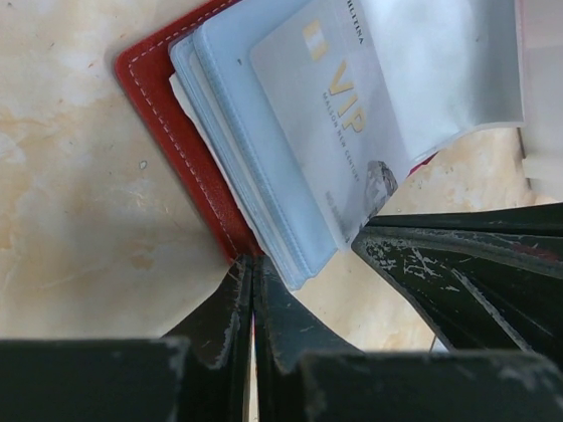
the spot at x=75, y=303 z-depth: 0.119 m
the spot at x=328, y=391/the spot at x=518, y=234 closer to camera: the spot at x=328, y=391
direct distance the spot at x=75, y=303–the spot at x=518, y=234: 0.128 m
